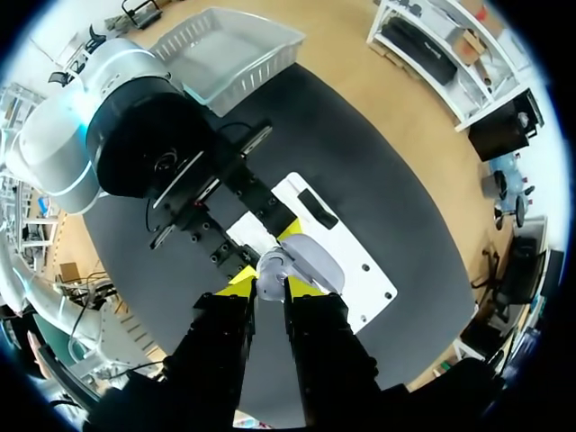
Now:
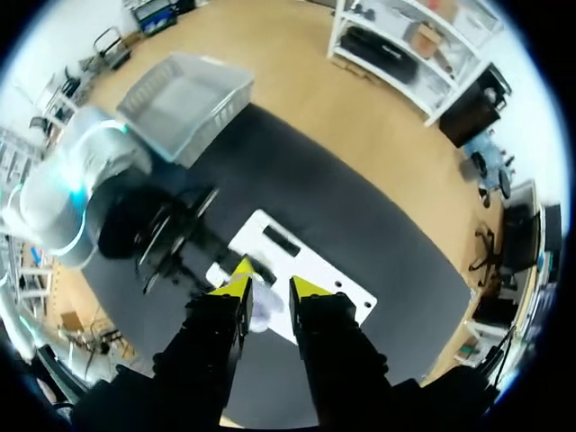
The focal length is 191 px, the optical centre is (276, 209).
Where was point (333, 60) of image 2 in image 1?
[372, 46]
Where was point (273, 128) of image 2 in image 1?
[318, 91]
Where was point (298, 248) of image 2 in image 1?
[335, 220]
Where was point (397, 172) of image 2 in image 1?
[421, 168]
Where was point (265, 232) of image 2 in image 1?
[300, 196]
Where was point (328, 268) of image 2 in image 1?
[359, 249]
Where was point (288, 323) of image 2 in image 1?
hidden
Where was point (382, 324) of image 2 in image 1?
[396, 318]
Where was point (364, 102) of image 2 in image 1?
[399, 92]
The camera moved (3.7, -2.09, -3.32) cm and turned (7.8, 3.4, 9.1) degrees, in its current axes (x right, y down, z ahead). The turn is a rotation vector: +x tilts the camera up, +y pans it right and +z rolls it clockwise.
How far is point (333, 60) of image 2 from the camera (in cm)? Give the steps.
Same point in image 1: (372, 46)
Lens distortion: too large to triangulate
Estimated depth ~ 136.0 cm
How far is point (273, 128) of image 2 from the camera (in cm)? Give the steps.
Same point in image 1: (318, 91)
Lens distortion: too large to triangulate
Estimated depth ~ 38.5 cm
